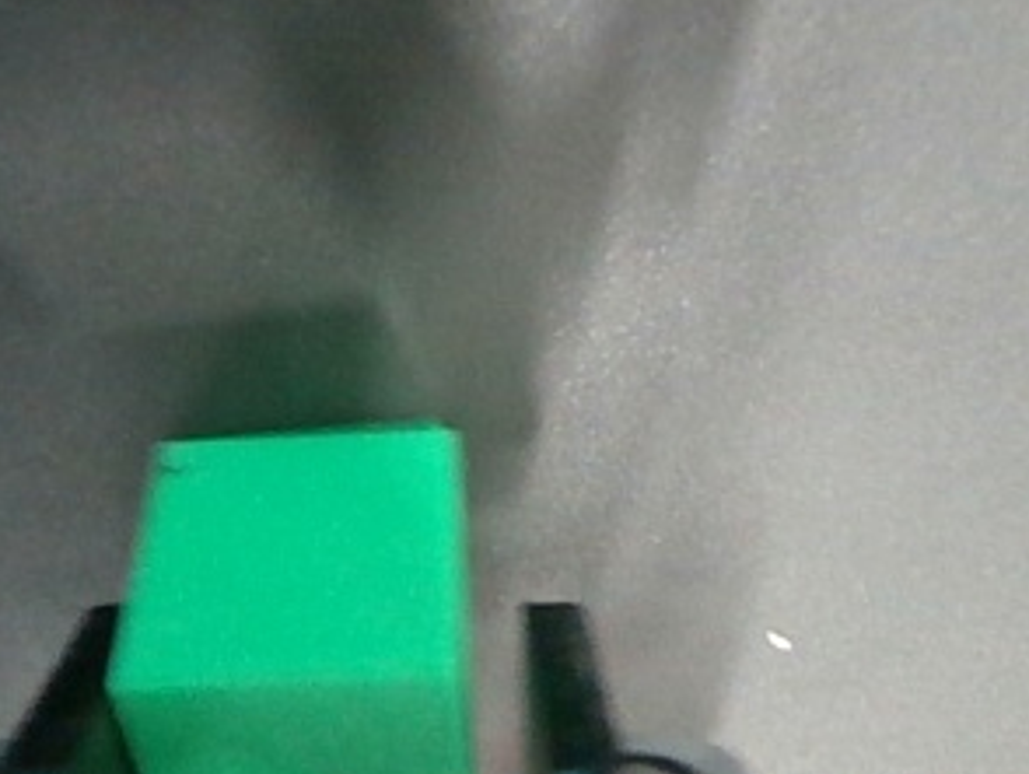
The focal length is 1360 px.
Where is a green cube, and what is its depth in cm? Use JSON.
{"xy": [292, 632], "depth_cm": 13.2}
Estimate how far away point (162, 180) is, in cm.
13.9
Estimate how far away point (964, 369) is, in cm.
15.9
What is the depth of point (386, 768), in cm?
13.2
